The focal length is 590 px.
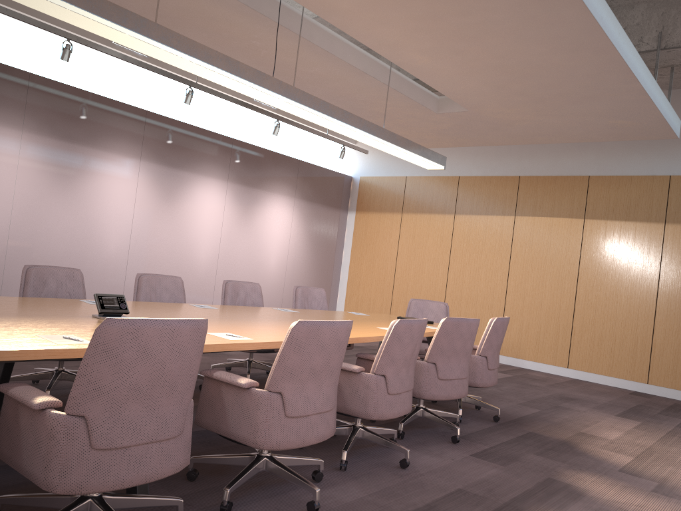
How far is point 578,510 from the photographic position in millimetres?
3381

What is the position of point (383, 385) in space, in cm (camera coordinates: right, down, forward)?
(26, 79, 361)

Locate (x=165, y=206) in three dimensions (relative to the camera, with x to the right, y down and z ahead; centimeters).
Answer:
(-251, -70, 844)

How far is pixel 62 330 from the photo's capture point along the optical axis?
2.87 m

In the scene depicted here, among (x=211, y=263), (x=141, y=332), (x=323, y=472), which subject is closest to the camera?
(x=141, y=332)

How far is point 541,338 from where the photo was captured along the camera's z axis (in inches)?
358

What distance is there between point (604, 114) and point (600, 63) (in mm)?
1440

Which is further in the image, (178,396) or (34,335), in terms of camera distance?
(34,335)

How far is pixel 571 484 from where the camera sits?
3.83 meters

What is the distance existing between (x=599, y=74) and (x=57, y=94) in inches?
237

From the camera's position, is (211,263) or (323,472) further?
(211,263)

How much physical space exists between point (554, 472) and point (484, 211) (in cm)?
633

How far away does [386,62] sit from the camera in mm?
7992

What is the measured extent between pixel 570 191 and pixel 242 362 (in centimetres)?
588

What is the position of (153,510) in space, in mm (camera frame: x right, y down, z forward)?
(-863, 1175, 2718)

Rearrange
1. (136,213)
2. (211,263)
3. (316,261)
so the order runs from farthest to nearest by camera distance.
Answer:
(316,261) → (211,263) → (136,213)

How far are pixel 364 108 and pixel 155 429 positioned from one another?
5.34 meters

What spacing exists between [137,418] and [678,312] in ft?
25.9

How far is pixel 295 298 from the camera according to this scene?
665 cm

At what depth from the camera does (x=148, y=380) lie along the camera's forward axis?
217 centimetres

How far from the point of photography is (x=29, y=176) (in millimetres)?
6963

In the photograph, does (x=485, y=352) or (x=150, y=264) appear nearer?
(x=485, y=352)

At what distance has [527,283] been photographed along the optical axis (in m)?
9.32
